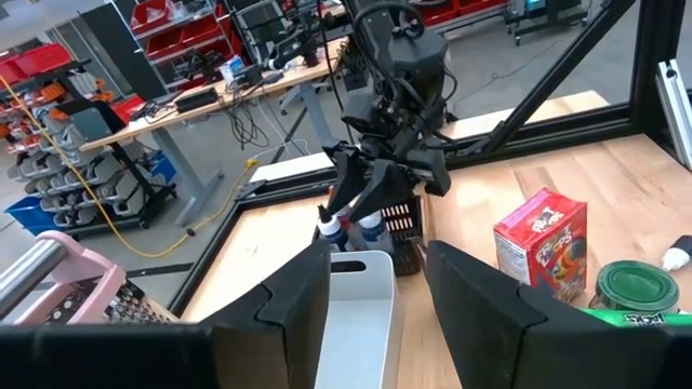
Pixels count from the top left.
The remaining forward travel before the fingers are even with the red cereal box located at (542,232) is 17.4cm.
The arm's lateral step to align the jaws with the red cereal box is 15.5cm right.
In the gripper's forward direction, the gap from the tips to the bottle located at (373,228) measures 30.3cm.
